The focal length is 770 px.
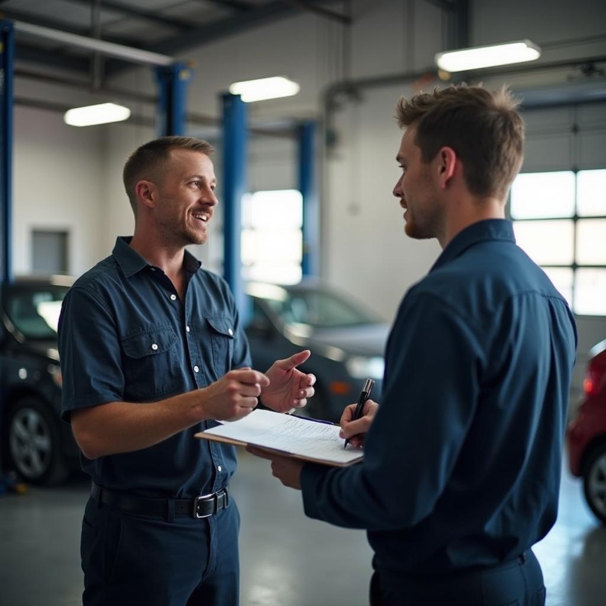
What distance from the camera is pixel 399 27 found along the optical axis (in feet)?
33.3

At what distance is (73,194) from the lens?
581 inches

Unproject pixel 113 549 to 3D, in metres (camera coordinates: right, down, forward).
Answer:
(-0.50, 0.65, 2.04)

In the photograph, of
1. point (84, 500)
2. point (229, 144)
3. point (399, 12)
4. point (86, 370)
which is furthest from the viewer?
point (399, 12)

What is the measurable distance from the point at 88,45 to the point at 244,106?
210 cm

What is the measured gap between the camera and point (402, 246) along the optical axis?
33.9 ft

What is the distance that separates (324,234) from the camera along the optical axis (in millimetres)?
11180

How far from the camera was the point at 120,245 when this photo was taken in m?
2.24

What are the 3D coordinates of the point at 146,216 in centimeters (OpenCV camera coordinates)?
(-46, -26, 228)

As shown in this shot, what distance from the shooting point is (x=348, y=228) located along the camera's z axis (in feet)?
35.8

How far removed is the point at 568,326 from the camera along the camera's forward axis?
5.17ft

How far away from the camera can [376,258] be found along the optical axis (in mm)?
10656

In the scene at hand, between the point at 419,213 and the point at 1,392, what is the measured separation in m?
5.00

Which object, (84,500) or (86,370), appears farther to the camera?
(84,500)

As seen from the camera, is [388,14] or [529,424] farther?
[388,14]

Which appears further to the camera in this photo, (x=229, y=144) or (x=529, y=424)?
(x=229, y=144)

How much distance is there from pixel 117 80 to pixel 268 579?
12376mm

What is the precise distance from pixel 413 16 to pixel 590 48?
8.05 feet

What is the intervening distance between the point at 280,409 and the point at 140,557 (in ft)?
1.84

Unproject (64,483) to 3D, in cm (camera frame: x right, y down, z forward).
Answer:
(-180, 136, 579)

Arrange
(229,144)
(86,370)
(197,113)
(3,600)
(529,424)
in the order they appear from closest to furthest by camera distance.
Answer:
1. (529,424)
2. (86,370)
3. (3,600)
4. (229,144)
5. (197,113)

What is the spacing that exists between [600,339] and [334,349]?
3704 millimetres

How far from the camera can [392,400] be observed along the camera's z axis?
4.42 ft
